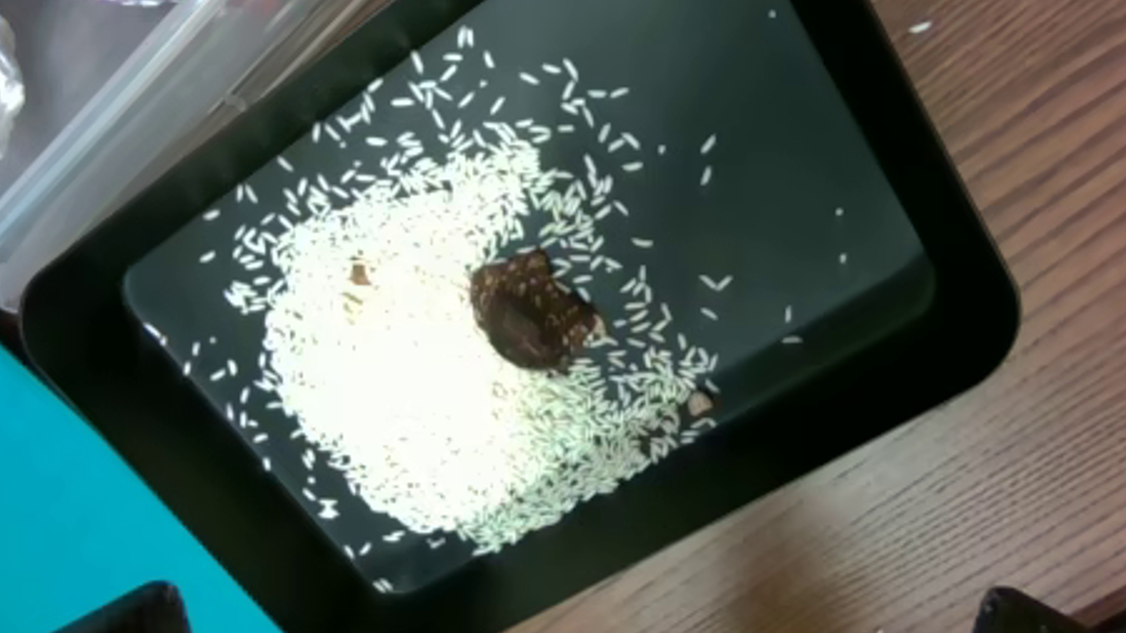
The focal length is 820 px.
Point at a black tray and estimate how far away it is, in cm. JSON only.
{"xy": [902, 324], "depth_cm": 28.0}
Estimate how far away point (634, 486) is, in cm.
30.6
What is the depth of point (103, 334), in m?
0.284
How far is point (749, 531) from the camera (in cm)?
31.6
